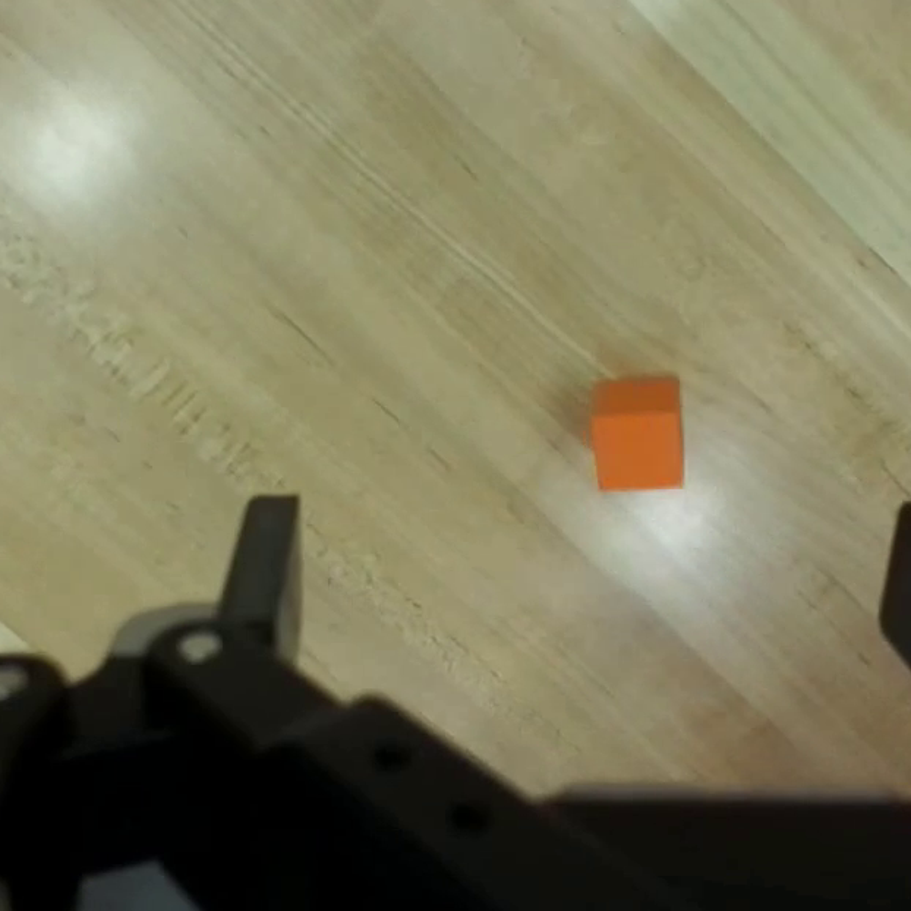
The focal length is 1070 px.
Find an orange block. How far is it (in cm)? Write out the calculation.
Position in the image: (639, 434)
Opposite edges: (632, 377), (639, 491)
Span in the image = √((639 − 632)² + (491 − 377)²) = 114 px
True span ≈ 3.6 cm
Depth = focal length × true span / span in the image = 1070 × 3.6 / 114 = 33.8 cm
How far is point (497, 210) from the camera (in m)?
0.328
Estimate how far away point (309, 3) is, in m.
0.315
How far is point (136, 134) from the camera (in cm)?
34.5
